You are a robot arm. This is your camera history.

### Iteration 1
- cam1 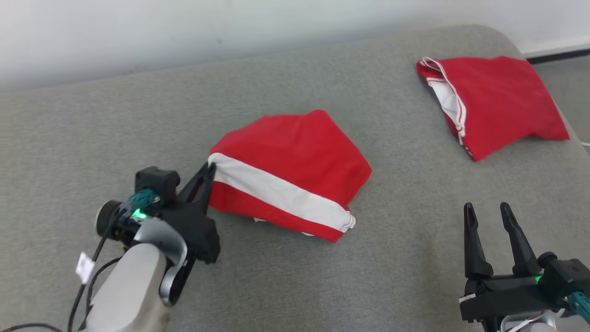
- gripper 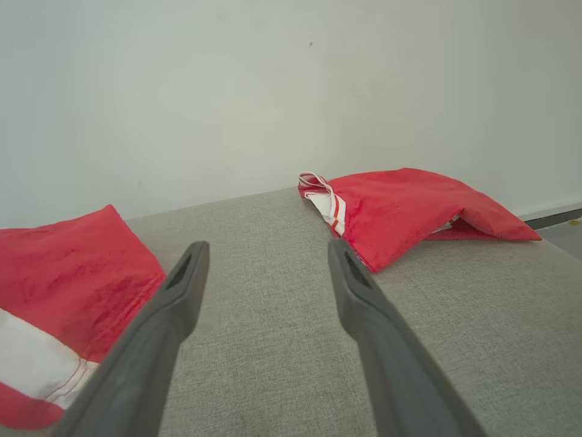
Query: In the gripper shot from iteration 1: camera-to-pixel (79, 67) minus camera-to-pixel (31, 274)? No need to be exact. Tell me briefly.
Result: Close to 30 centimeters.
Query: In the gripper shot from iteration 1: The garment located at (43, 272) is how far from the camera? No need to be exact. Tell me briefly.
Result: Somewhere near 21 centimeters.

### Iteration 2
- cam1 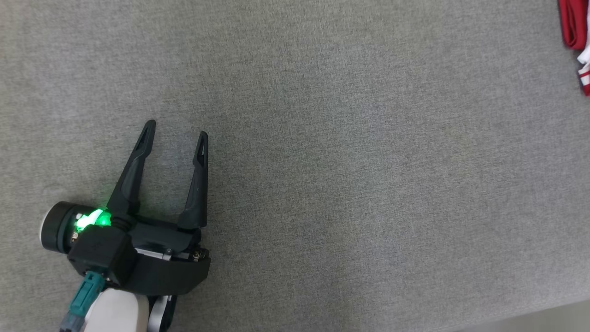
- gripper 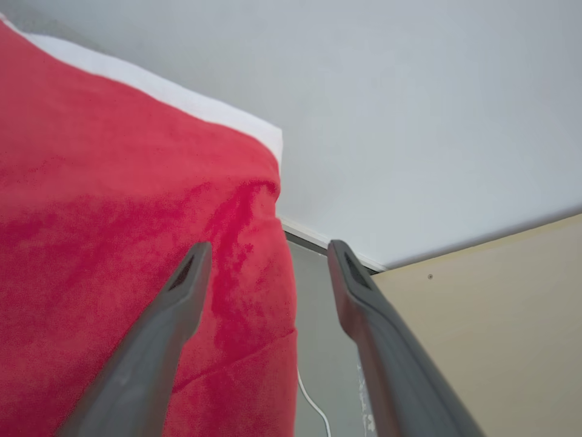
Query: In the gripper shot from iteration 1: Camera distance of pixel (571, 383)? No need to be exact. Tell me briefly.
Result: I'd estimate 17 centimeters.
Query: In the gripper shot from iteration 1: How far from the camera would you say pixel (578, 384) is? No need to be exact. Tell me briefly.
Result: Somewhere near 17 centimeters.
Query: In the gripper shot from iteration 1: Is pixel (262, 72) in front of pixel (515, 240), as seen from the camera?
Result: no
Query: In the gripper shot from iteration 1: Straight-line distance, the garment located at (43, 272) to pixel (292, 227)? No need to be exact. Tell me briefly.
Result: My estimate is 24 centimeters.
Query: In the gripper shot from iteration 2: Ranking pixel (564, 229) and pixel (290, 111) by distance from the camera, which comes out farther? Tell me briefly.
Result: Probably pixel (564, 229).
